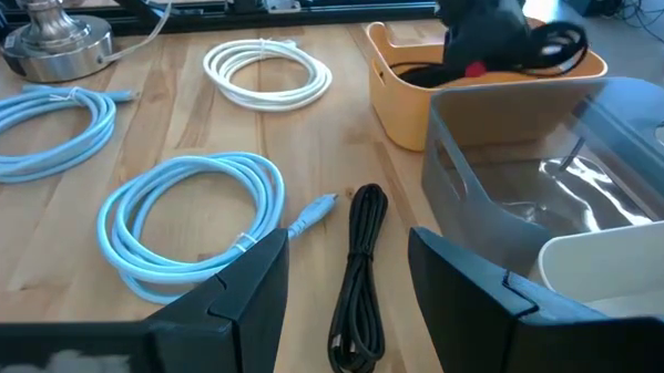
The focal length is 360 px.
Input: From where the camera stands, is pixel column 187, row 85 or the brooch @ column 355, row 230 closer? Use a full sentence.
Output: I don't see the brooch anywhere in the frame.
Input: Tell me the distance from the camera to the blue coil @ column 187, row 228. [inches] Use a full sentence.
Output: Seen from the camera, the blue coil @ column 187, row 228 lies at a depth of 11.2 inches.
